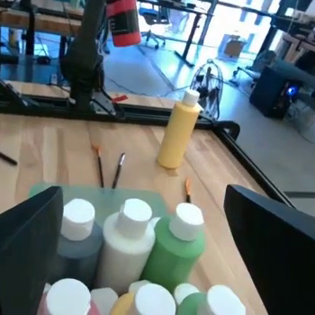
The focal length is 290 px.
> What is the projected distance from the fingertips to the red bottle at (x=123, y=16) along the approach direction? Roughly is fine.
25 centimeters.
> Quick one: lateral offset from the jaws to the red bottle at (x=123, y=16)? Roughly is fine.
1 centimeter to the left.
